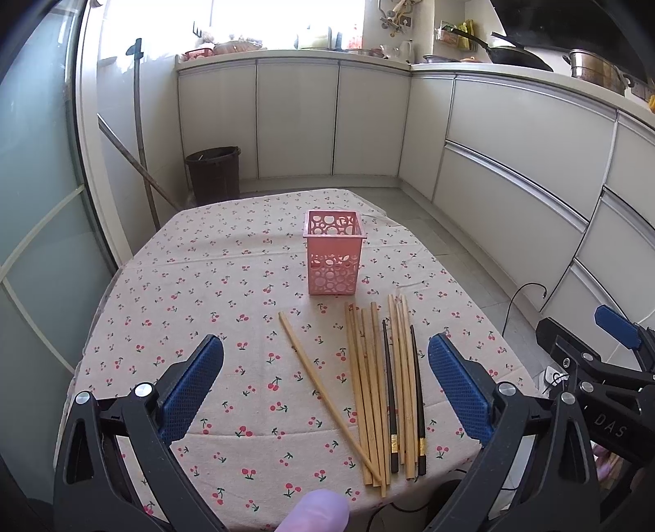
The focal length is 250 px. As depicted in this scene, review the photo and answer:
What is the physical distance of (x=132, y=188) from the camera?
24.06 inches

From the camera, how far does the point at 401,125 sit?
3.966 feet

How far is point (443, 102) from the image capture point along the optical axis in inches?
33.99

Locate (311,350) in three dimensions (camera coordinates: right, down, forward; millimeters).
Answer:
(-19, 100, 291)

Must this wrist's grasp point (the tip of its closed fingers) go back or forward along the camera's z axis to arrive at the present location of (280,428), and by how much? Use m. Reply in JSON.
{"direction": "forward", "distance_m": 0.081}

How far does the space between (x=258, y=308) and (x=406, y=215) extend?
103.3cm

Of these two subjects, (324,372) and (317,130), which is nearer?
(324,372)

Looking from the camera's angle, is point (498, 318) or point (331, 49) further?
point (331, 49)

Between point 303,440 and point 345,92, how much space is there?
1.35 m

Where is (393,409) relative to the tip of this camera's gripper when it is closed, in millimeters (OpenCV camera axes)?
(69, 114, 97)

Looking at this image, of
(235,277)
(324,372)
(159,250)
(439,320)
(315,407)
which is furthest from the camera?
(159,250)

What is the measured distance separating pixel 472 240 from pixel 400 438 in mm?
904

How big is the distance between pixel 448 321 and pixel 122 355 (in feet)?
1.52

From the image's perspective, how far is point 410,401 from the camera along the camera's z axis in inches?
9.20

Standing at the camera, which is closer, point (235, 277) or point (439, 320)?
point (439, 320)

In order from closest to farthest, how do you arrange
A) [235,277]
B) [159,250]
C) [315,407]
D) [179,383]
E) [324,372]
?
[179,383]
[315,407]
[324,372]
[235,277]
[159,250]

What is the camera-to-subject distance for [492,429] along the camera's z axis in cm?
5.2

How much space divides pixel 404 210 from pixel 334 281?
1.02 m

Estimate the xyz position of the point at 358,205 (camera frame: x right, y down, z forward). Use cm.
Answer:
(7.6, -14.9, 59.8)

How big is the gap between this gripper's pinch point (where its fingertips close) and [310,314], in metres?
0.21

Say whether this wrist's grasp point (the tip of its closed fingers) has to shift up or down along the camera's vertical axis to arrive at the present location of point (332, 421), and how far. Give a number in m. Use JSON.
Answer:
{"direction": "down", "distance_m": 0.121}

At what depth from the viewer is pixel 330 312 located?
0.34m

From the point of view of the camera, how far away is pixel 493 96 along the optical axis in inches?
23.12

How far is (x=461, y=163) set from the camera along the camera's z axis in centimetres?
86.5

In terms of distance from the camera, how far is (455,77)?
0.73 meters

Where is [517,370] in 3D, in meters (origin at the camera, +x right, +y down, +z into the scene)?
(0.263, 0.143, 0.254)

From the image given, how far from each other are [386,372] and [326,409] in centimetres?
8.2
